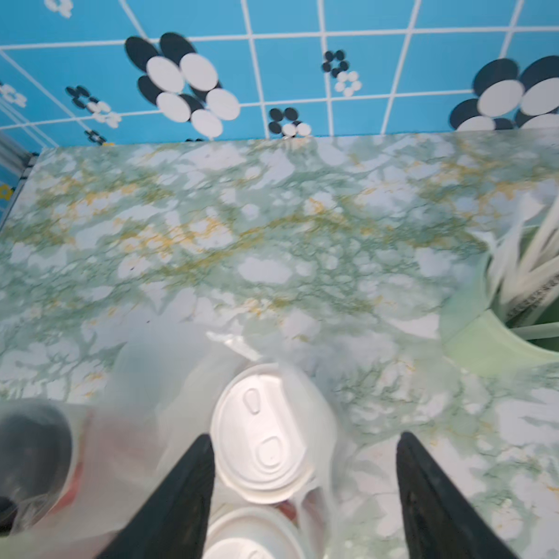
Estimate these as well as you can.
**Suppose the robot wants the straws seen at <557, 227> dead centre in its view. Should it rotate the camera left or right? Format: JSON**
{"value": "right"}

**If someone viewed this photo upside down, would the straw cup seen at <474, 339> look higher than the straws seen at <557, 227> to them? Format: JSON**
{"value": "yes"}

